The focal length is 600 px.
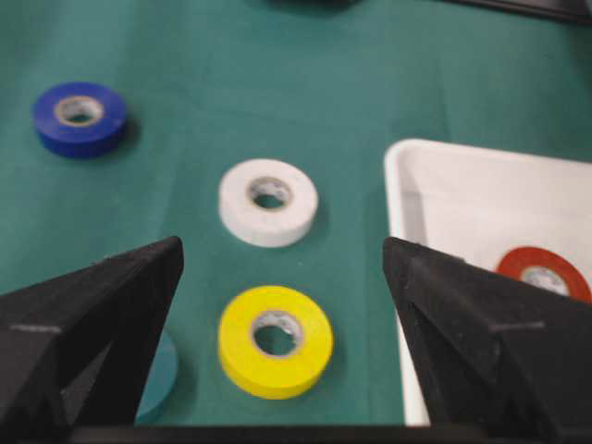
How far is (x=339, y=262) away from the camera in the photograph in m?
0.446

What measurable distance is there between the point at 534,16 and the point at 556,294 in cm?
71.4

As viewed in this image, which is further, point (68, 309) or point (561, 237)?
point (561, 237)

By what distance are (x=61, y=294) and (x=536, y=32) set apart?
717 millimetres

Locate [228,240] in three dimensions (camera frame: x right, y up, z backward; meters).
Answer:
(-0.047, -0.008, -0.442)

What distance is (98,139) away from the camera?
0.464 metres

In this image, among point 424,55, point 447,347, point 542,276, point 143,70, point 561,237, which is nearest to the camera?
point 447,347

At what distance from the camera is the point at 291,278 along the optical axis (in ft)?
1.410

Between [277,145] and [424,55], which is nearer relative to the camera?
[277,145]

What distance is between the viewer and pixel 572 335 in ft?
0.280

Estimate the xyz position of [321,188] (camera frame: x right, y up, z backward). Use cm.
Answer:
(2.4, 3.4, -48.9)

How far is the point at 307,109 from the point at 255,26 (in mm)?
131

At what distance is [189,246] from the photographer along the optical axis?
17.05 inches

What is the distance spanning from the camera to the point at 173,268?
14.9 cm

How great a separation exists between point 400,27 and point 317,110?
184 millimetres

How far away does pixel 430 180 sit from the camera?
19.48 inches

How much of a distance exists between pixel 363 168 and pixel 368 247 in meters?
0.084

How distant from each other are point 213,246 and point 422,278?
0.326 meters

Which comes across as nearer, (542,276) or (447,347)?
(447,347)

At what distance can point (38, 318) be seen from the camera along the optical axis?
0.094 meters

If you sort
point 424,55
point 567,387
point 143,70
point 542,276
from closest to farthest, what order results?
point 567,387
point 542,276
point 143,70
point 424,55

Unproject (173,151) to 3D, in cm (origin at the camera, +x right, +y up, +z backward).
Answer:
(-9.7, 6.5, -49.0)

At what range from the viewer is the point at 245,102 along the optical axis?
540 mm
